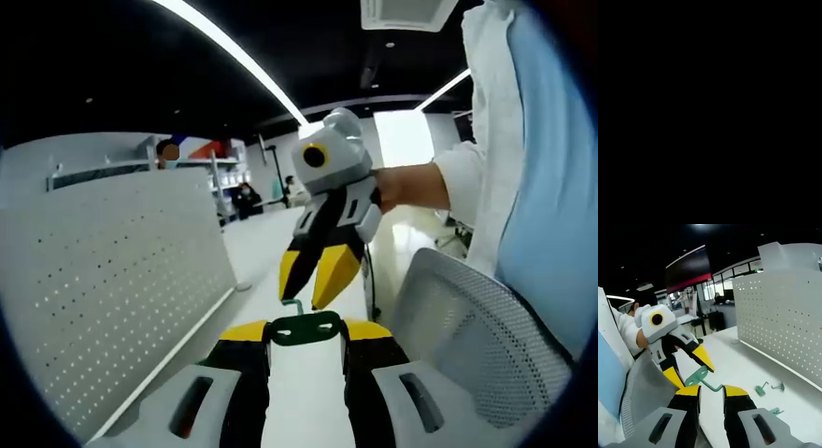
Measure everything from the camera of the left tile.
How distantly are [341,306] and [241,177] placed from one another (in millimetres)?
4649

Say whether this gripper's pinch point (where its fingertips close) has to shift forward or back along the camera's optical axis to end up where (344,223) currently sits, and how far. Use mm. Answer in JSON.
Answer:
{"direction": "forward", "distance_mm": 35}

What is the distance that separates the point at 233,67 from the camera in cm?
209.5

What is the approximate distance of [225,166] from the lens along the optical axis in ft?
13.27

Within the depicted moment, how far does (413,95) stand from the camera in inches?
141.37

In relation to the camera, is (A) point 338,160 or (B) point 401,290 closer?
(A) point 338,160

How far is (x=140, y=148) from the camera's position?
204.0 centimetres

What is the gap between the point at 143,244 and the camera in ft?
0.96

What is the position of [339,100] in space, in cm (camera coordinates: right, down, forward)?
(92.7, -314.3, 413.0)

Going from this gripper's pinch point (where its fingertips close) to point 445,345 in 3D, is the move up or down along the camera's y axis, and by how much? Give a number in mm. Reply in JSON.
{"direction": "down", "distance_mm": 75}

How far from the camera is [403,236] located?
2.67m

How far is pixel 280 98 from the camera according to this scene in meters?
2.98

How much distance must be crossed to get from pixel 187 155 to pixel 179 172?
149.96 inches

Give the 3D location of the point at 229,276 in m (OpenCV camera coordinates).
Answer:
(-0.218, 0.145, 0.557)

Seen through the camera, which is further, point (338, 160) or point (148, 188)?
point (148, 188)

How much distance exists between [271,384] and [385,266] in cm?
205.2

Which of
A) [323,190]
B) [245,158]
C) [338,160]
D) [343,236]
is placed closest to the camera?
[343,236]

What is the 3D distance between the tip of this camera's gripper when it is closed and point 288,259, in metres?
0.05

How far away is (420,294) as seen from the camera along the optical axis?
7.96 inches

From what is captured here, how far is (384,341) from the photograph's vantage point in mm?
73

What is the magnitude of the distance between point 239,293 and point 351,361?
52.8cm

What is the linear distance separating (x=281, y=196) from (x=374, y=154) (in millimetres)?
3821

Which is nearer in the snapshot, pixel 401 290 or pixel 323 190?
pixel 323 190

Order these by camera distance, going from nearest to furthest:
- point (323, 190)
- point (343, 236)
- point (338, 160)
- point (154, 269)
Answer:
point (343, 236)
point (338, 160)
point (323, 190)
point (154, 269)

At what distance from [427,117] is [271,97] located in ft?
14.52

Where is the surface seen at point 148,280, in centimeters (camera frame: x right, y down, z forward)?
(-29.8, 10.1, 29.0)

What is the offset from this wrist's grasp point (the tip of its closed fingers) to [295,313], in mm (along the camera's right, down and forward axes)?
(-11, 136, 279)
